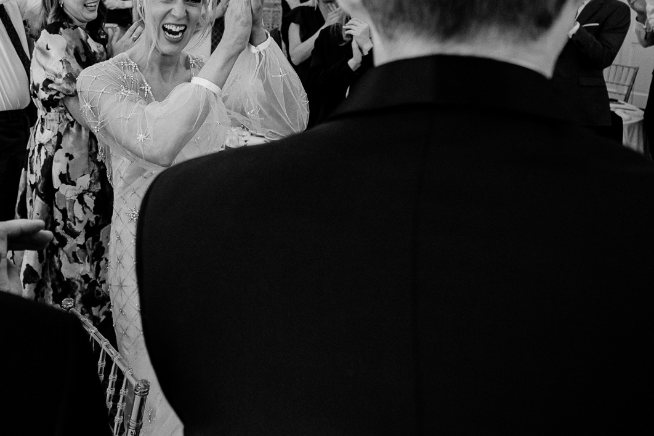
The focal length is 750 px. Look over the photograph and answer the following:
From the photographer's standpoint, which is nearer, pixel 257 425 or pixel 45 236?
pixel 257 425

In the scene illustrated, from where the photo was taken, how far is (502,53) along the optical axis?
25.2 inches

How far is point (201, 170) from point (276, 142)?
8cm

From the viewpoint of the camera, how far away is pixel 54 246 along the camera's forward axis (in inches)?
96.4

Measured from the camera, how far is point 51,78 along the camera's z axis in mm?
2478

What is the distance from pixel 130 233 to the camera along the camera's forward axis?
2163 mm

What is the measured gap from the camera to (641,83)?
9803 millimetres

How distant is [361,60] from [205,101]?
8.68 ft

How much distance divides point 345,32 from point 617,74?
3.85 metres

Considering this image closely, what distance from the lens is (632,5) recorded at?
5619mm

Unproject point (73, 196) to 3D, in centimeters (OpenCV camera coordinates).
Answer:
(-85, -7, 249)

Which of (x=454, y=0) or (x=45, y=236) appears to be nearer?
(x=454, y=0)

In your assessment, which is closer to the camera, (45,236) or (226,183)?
(226,183)

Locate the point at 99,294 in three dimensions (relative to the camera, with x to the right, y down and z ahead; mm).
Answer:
(-769, 258, 2531)

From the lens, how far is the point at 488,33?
633 mm

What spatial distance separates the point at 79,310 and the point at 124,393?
105cm

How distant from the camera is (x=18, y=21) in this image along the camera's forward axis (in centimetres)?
348

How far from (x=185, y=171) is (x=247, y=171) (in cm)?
8

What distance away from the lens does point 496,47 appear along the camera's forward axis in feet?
2.09

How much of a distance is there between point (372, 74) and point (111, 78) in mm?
1682

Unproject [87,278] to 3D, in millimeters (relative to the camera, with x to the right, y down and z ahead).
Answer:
(-804, 201, 2510)
